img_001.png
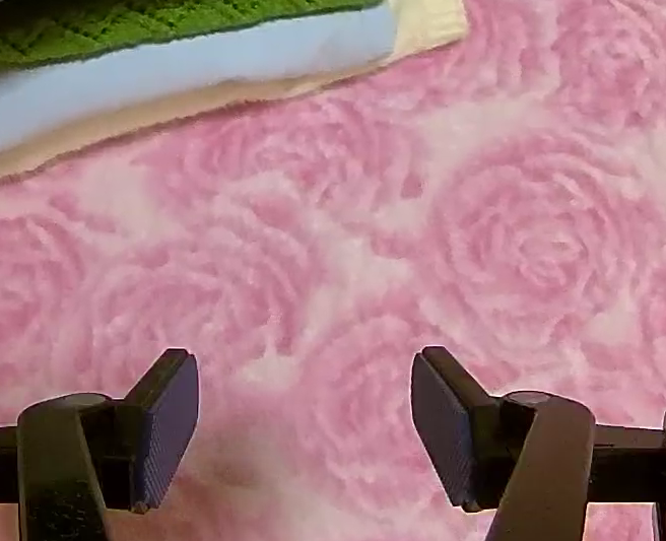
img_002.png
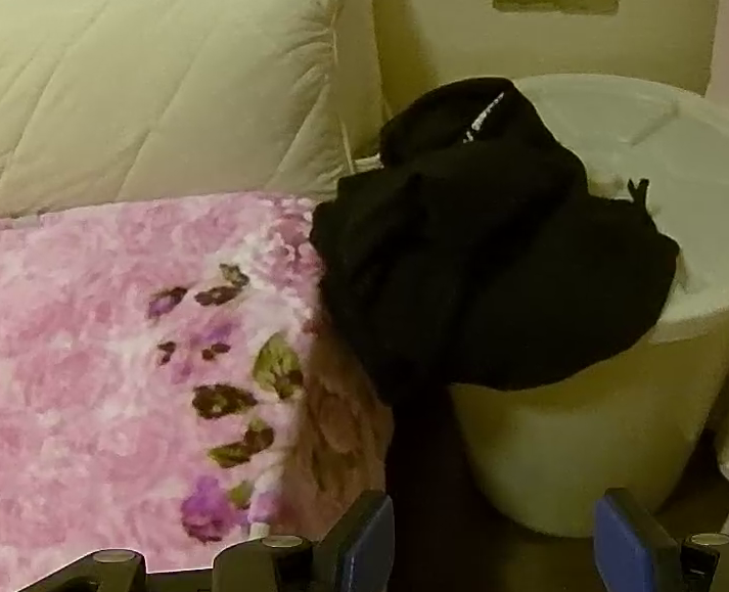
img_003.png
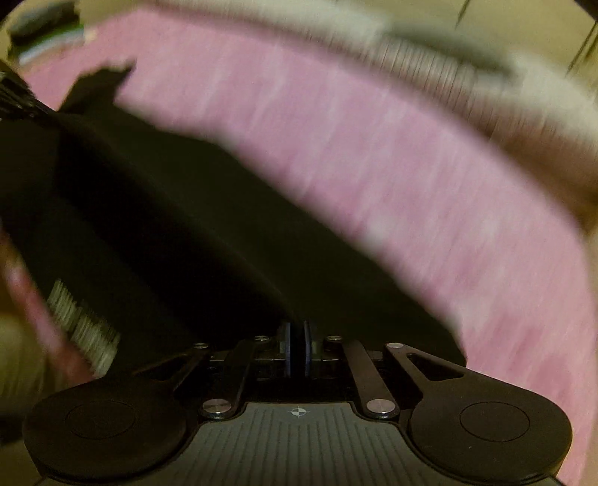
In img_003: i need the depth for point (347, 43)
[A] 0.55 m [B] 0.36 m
A
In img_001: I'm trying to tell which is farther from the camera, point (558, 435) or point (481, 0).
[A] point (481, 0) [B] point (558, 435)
A
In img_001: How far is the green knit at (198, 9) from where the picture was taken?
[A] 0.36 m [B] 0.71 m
A
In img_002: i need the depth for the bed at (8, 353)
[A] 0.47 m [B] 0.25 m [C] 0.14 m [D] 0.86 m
D
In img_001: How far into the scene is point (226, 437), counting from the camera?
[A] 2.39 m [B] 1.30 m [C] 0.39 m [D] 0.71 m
C
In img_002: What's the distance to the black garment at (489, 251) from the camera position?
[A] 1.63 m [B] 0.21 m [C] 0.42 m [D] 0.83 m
D
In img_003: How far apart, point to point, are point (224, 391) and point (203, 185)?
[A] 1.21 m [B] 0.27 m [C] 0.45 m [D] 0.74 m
B
